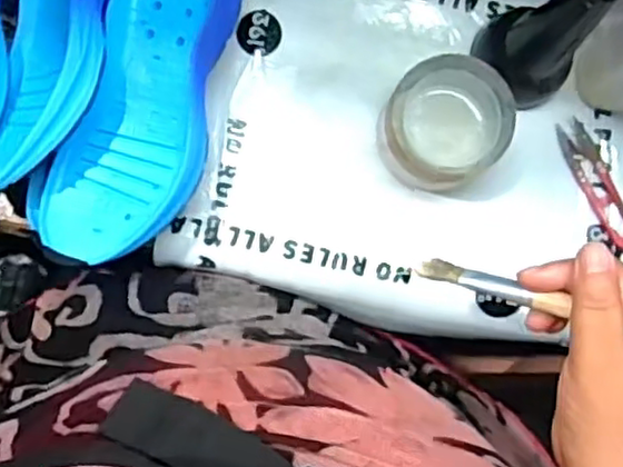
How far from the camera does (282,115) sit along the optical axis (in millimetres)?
530

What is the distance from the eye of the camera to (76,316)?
51.0 centimetres

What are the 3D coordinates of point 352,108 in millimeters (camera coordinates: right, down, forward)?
(29, -90, 533)

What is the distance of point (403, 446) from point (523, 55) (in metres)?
0.28

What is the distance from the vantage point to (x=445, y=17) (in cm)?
54.4

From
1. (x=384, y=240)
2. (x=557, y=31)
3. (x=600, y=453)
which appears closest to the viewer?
(x=600, y=453)

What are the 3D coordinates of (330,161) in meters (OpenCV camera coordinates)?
(0.014, -0.051, 0.526)

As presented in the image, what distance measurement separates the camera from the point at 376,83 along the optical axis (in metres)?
0.54

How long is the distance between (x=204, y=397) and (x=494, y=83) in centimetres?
28.2

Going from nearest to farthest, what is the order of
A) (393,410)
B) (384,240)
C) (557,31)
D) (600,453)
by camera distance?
(600,453) → (393,410) → (557,31) → (384,240)

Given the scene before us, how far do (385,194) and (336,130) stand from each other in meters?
0.06

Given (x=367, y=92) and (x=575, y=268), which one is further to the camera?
(x=367, y=92)

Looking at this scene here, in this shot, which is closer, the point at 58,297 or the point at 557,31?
the point at 557,31

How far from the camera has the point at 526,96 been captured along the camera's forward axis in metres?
0.53

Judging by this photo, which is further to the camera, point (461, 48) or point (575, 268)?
point (461, 48)

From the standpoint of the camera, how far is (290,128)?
0.53 m

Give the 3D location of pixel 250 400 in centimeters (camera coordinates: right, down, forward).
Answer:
(-2.9, 8.0, 35.6)

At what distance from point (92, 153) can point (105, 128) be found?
0.02 meters

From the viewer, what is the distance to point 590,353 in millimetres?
335

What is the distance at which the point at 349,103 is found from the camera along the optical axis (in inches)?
21.04

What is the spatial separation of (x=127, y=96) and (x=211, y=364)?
0.20 meters

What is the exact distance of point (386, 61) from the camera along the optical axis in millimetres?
540

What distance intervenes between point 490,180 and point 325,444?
0.897ft
